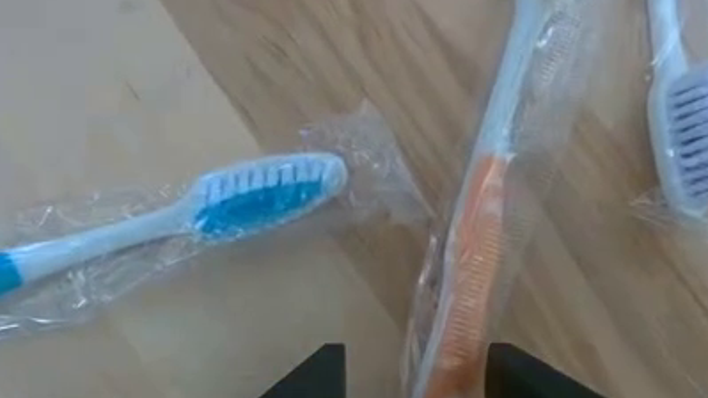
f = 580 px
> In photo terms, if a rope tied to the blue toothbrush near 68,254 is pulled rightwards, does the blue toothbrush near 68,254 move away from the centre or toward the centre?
toward the centre
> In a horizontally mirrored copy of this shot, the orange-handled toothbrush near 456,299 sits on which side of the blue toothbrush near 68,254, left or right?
left
